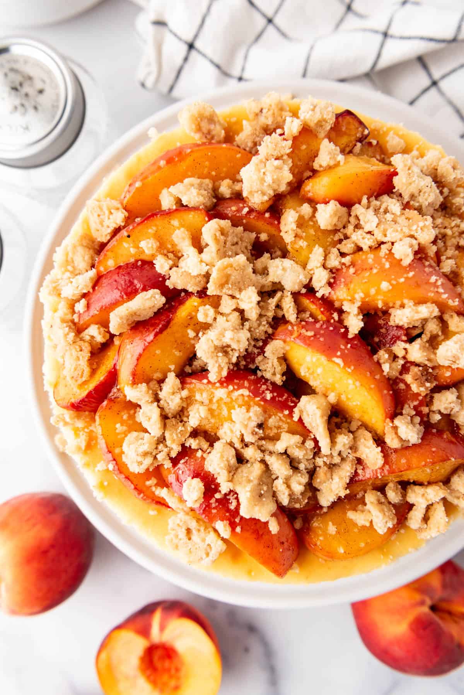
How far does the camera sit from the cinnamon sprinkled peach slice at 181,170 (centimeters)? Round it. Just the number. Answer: 42
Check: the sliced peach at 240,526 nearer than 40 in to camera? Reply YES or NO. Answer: YES
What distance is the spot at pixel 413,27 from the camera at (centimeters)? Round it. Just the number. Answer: 51
